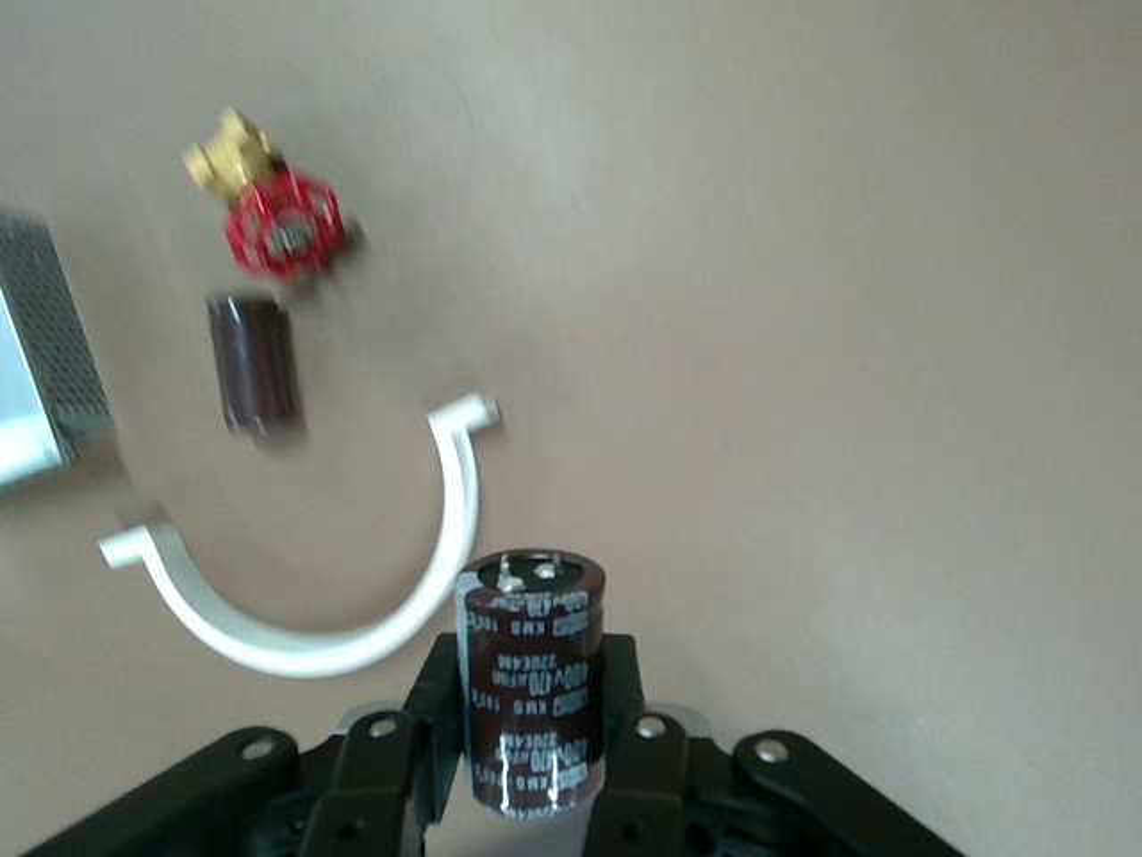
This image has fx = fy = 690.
A bar sliding in from the right side of the image would reach which one last, the dark brown capacitor or the red-handled brass valve?

the red-handled brass valve

Mirror the photo across its vertical centre line. From the red-handled brass valve, which way is the dark brown capacitor now, left or right?

left

Pulling the white curved clamp toward the side edge of the photo it's farthest from: left or right?

right

Switching sharp focus from the red-handled brass valve to the dark brown capacitor, should the focus distance move farther or nearer?

nearer

If the dark brown capacitor and the white curved clamp swapped places, would the dark brown capacitor look smaller to the camera afterward?

yes

If a horizontal line sweeps up the photo from its bottom edge, which would it touch first, the dark brown capacitor or the red-handled brass valve?

the dark brown capacitor

